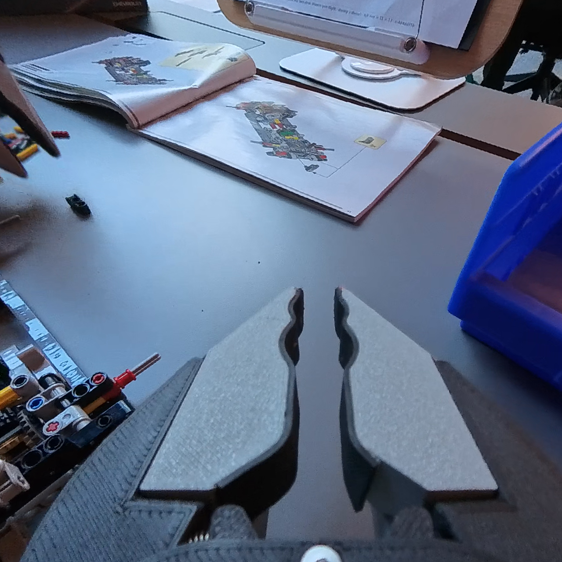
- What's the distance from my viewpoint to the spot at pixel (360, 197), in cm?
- 30.8 cm
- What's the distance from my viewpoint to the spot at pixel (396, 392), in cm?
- 8.0 cm
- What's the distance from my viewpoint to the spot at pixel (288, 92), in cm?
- 46.5 cm
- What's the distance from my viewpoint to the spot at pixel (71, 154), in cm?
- 37.8 cm
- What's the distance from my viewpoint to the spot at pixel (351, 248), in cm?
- 26.8 cm
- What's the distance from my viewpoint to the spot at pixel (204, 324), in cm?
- 22.5 cm
